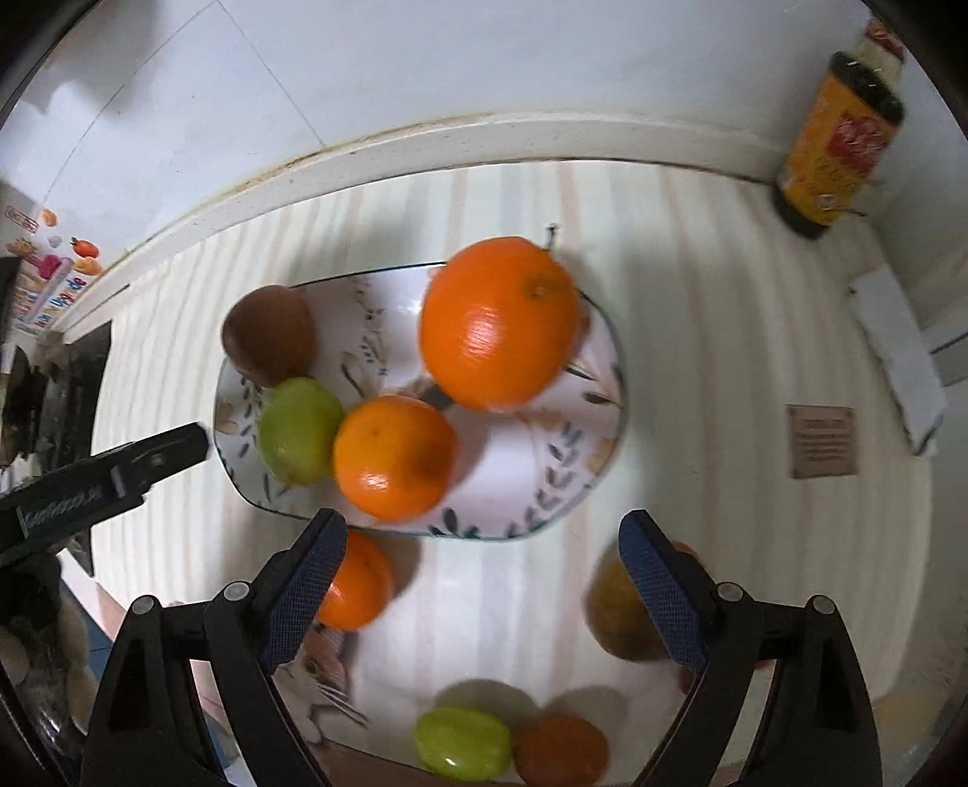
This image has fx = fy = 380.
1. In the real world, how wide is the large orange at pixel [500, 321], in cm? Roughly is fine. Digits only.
8
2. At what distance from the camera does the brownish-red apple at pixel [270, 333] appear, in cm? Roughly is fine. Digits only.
19
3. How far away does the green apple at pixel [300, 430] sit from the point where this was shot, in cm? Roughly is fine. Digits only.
18
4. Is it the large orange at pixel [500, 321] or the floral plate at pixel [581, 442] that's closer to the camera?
large orange
